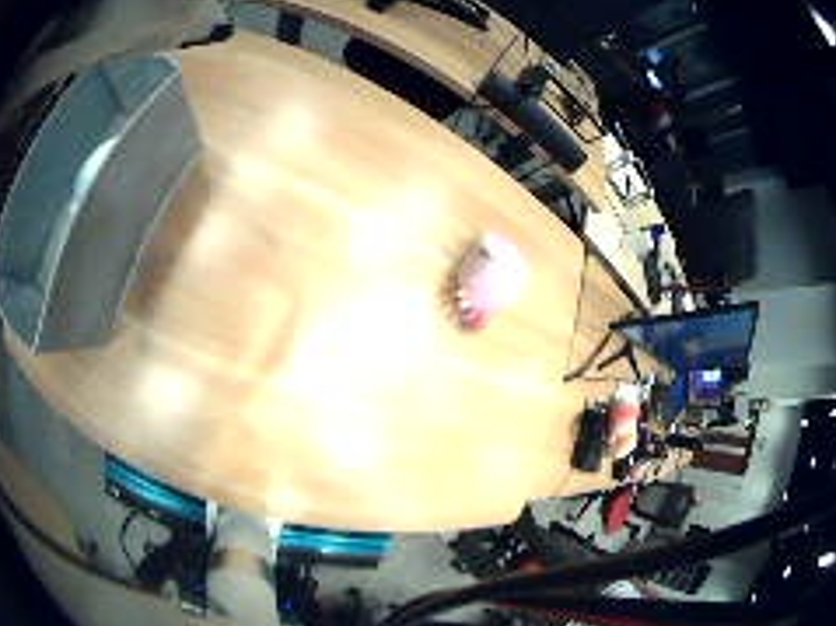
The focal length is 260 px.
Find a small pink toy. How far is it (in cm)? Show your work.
Pixel: (494, 267)
Opposite edges: (459, 308), (516, 251)
Size in the image = sqrt((516 - 459)^2 + (308 - 251)^2) = 81 px
Real size ≈ 12.7 cm
Depth = focal length * real size / size in the image = 260 * 12.7 / 81 = 40.8 cm
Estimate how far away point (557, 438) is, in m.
0.627
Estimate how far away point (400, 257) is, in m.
0.408
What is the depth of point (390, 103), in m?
0.422
